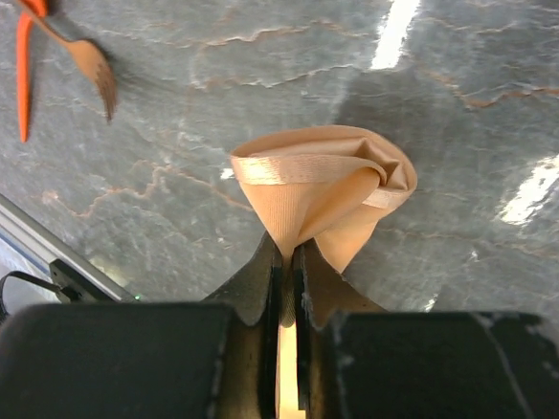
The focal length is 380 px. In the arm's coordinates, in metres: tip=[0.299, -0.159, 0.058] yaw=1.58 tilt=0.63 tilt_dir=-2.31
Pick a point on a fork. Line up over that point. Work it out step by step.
Fork: at (87, 55)
Going straight down, the gripper lands at: (335, 190)
Gap right in the picture ≈ -0.162 m
Gap up in the picture ≈ 0.056 m
Picture right, in the arm's axes = (cos(yaw), sin(yaw)) = (cos(1.58), sin(1.58)) = (-0.009, 1.000)
Picture up, in the arm's axes = (-sin(yaw), cos(yaw)) = (-1.000, -0.009)
Move = gap right · picture right + gap up · picture up = -0.162 · (-0.009, 1.000) + 0.056 · (-1.000, -0.009) = (-0.055, -0.163) m
New position = tip + move = (0.299, -0.159) + (-0.055, -0.163) = (0.244, -0.322) m
Length of the move = √((-0.055)² + (-0.163)²) = 0.172 m
Lined up before the move (within 0.02 m)? 0.172 ≥ 0.02, so no
